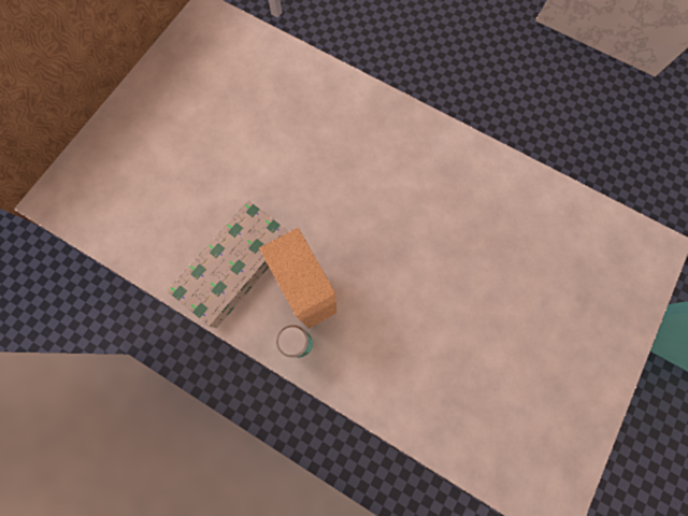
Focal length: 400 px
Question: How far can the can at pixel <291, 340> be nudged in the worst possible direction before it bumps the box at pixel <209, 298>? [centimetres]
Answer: 12.2 cm

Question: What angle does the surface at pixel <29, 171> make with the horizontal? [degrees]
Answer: 90°

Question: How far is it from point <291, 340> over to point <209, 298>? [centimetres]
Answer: 20.6 cm

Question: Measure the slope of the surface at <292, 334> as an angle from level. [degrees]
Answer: 0°

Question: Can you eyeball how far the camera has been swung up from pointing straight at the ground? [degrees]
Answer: 14°

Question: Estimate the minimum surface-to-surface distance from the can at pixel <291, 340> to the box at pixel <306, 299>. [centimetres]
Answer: 0.7 cm

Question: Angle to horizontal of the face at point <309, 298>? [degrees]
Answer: 0°

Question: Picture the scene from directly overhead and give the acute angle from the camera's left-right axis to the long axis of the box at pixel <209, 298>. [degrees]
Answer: 52°

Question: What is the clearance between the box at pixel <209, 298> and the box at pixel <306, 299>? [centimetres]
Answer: 4.0 cm

